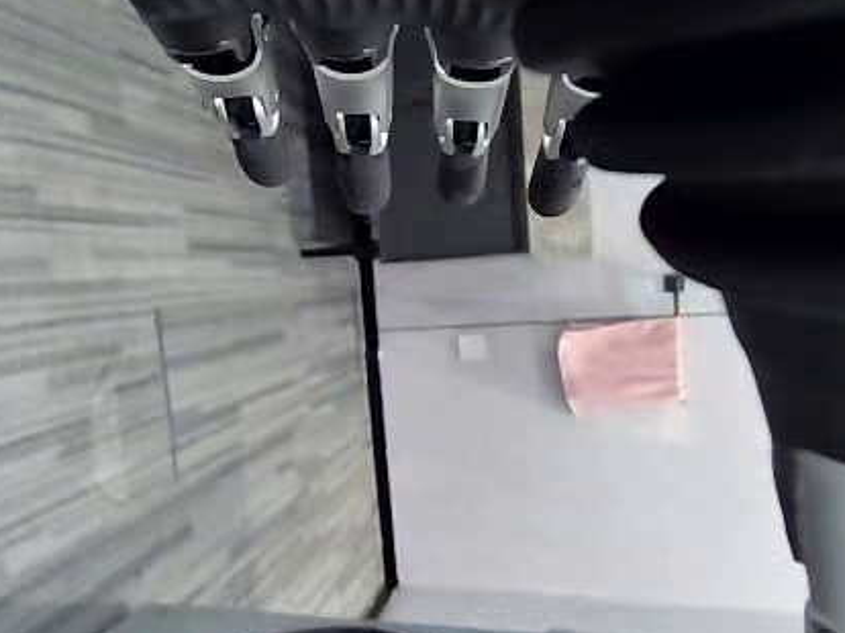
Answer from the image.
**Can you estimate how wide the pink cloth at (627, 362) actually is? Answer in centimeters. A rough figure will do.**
34 centimeters.

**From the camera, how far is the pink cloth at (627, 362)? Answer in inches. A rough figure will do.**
70 inches.

